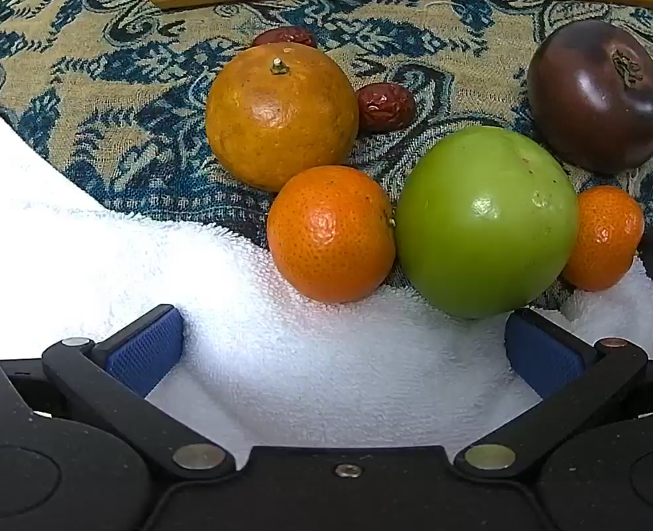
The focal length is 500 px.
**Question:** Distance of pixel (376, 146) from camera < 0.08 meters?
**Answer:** no

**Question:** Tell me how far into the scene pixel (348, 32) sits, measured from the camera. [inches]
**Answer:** 8.7 inches

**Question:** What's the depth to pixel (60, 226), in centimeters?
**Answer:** 16.1 centimeters

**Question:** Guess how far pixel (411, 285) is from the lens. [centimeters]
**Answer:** 15.5 centimeters

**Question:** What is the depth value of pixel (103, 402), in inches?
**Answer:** 3.0 inches

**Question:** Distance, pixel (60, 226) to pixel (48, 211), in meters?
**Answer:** 0.011 meters

